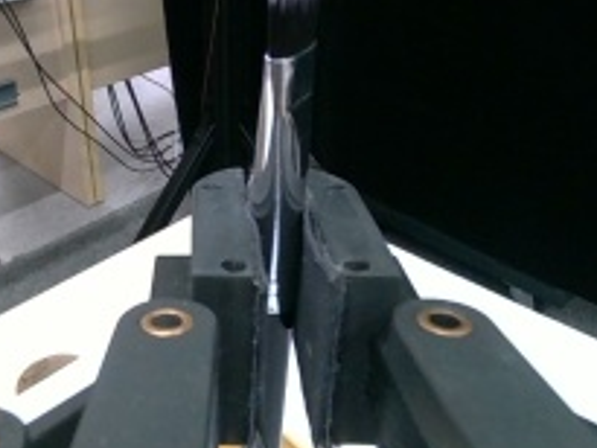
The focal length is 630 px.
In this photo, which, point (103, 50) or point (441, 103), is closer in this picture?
point (441, 103)

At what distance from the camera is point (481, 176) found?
1058 mm

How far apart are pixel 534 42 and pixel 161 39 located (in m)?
1.025

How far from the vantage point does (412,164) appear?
3.750 feet

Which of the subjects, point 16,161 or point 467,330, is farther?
point 16,161

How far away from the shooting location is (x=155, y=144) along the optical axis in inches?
74.37

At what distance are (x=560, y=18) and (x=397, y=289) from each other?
904 mm

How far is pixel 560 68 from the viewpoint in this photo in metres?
0.903

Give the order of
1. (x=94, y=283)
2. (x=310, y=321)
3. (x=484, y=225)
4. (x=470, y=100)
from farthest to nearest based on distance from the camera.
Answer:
(x=484, y=225), (x=470, y=100), (x=94, y=283), (x=310, y=321)

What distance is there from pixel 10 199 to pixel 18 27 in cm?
59.1

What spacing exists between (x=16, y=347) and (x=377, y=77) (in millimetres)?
847

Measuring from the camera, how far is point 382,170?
1.195 m

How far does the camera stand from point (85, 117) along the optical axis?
153.8 centimetres

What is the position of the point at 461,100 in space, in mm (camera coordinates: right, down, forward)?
(250, -195, 1025)

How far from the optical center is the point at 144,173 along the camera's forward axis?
186.7 centimetres

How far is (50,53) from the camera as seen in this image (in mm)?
1396

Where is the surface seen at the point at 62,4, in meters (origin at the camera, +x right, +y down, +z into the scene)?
(-0.539, -0.504, 1.362)

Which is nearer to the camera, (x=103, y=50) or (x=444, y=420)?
(x=444, y=420)

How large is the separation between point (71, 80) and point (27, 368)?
48.16 inches

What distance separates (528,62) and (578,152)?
14.3 centimetres

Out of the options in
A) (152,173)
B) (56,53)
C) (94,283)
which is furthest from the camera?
(152,173)

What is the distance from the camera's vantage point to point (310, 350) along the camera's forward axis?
89mm

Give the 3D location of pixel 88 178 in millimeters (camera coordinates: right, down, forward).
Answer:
(-566, -121, 1642)
